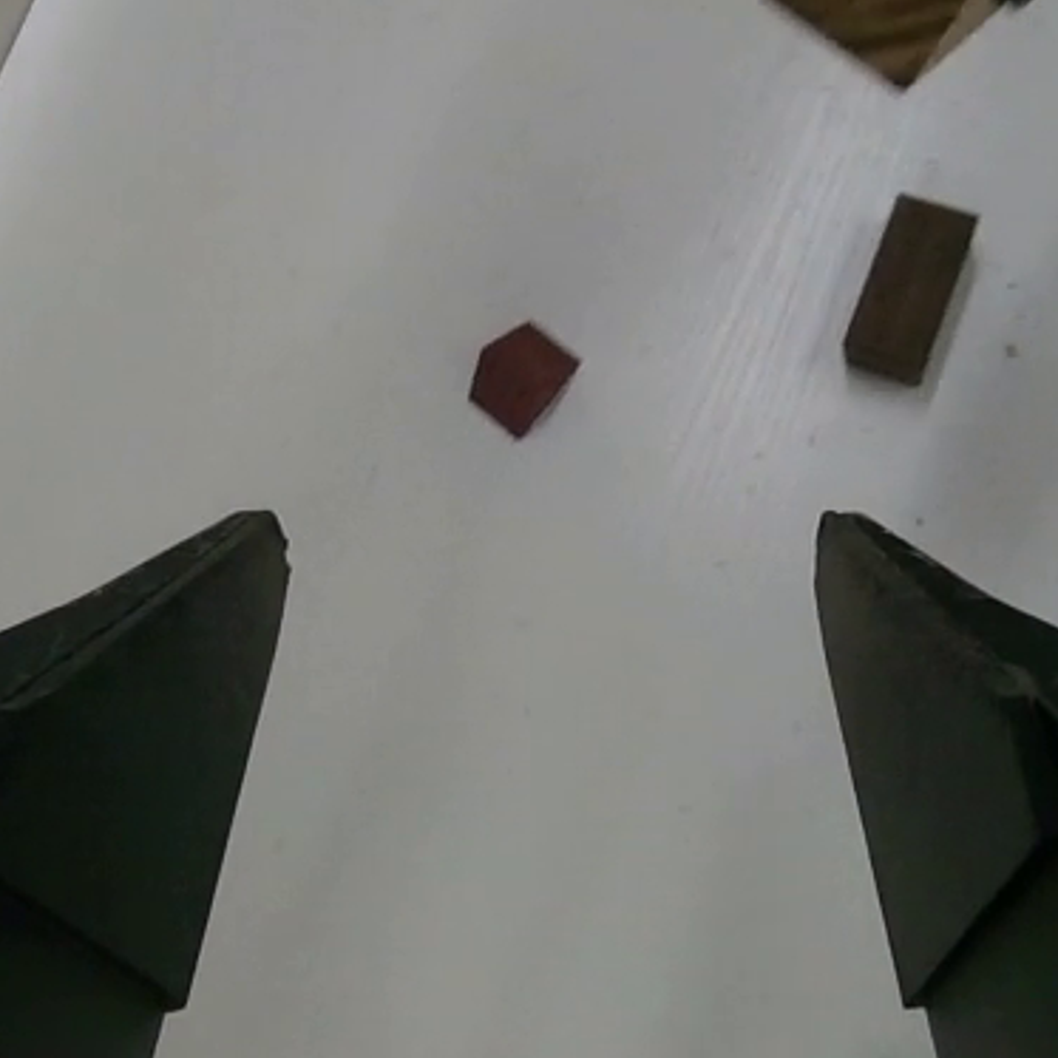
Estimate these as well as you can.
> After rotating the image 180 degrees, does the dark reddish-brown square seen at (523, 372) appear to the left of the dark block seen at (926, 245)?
No
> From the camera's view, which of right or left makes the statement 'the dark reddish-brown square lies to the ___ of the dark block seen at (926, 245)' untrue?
Right
